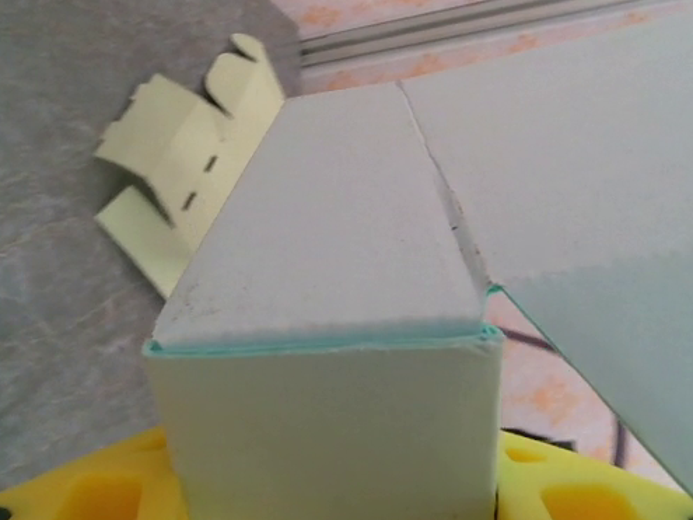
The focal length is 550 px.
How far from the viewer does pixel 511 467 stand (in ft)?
0.243

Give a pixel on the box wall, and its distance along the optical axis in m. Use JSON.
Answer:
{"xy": [318, 219], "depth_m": 0.076}

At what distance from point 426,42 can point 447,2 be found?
5.7 cm

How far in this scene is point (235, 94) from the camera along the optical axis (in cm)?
52.0

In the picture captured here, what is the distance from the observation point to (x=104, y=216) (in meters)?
0.376

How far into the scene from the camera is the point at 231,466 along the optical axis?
0.063 metres

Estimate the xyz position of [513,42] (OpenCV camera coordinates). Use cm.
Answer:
(21.2, -27.7, 69.6)

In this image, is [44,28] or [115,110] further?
[115,110]

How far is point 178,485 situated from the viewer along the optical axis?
2.78 inches

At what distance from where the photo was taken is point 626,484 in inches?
2.70

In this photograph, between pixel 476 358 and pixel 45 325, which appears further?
pixel 45 325

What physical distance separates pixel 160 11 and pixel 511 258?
0.470m

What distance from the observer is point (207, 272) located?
68 millimetres

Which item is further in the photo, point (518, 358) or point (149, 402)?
point (518, 358)

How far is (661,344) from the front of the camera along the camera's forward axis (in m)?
0.057

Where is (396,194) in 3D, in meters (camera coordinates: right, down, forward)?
(0.007, -0.010, 0.080)

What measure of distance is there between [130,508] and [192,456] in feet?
0.041
